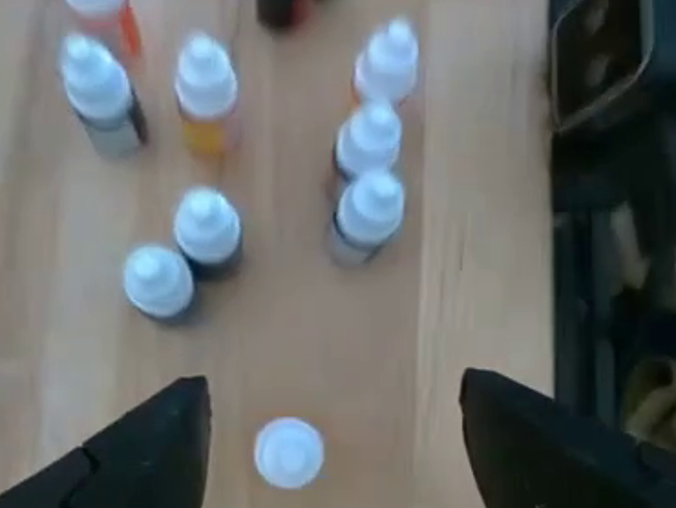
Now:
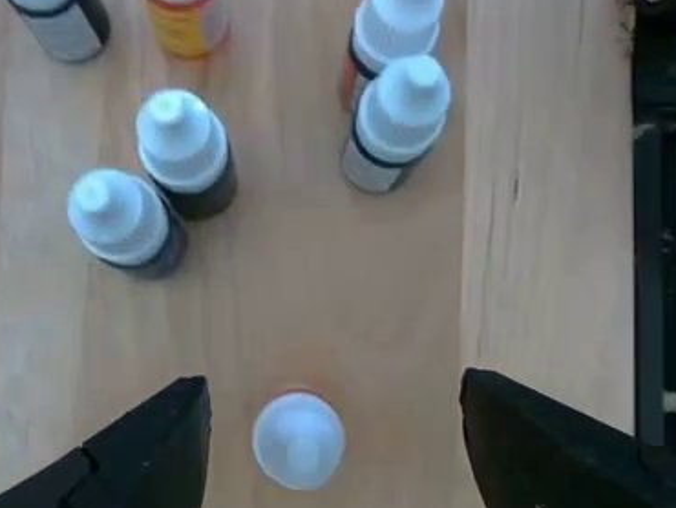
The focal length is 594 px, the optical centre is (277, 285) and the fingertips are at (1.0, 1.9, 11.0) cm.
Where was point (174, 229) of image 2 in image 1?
[195, 289]
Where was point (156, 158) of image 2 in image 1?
[187, 238]
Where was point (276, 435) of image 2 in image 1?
[271, 449]
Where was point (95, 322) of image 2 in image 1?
[130, 362]
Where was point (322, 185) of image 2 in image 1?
[310, 258]
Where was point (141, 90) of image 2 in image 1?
[170, 181]
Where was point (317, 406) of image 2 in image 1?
[302, 428]
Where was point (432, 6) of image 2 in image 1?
[392, 136]
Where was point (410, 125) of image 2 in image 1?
[376, 220]
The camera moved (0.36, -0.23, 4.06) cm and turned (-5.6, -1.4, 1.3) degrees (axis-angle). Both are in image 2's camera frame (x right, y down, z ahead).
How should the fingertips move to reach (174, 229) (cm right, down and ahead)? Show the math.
Match in image 1: (195, 289)
Lens distortion: small
Corrected for the turn = (195, 289) rotated by (5.6, 1.4, -1.3) degrees = (209, 233)
Disparity in x = 209 - 174 = 35 px
Pixels from centre = 209 - 277 = -68 px
Depth = (focal length × move right - pixels from centre × move ahead) / disparity = (594 × 0.36 - (-68) × 4.06) / 35 = (213.84 - (-276.08)) / 35 = 489.92 / 35 = 14.0 cm
Right of the camera = (x - centre x) × depth / focal length = (174 - 277) × 14.0 / 594 = -2.4 cm
Down from the camera = (y - centre y) × depth / focal length = (229 - 285) × 14.0 / 594 = -1.3 cm
Offset = (right, down, depth) - fingertips = (-2.4, -1.3, 14.0) - (1.0, 1.9, 11.0) = (-3.4, -3.2, 3.0) cm
Between the fingers? no
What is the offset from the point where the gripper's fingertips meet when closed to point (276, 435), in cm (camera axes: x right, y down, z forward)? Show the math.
Match in image 1: (271, 449)
Lens distortion: small
Corrected for the turn = (271, 449) rotated by (5.6, 1.4, -1.3) degrees = (288, 388)
Disparity in y = 388 - 435 = -47 px
Pixels from centre = 388 - 285 = 103 px
Depth = (focal length × move down - pixels from centre × move ahead) / disparity = (594 × (-0.23) - 103 × 4.06) / (-47) = (-136.62 - 418.18) / (-47) = -554.8 / (-47) = 11.8 cm
Right of the camera = (x - centre x) × depth / focal length = (276 - 277) × 11.8 / 594 = 0.0 cm
Down from the camera = (y - centre y) × depth / focal length = (435 - 285) × 11.8 / 594 = 3.0 cm
Offset = (right, down, depth) - fingertips = (0.0, 3.0, 11.8) - (1.0, 1.9, 11.0) = (-1.0, 1.1, 0.8) cm
Between the fingers? maybe
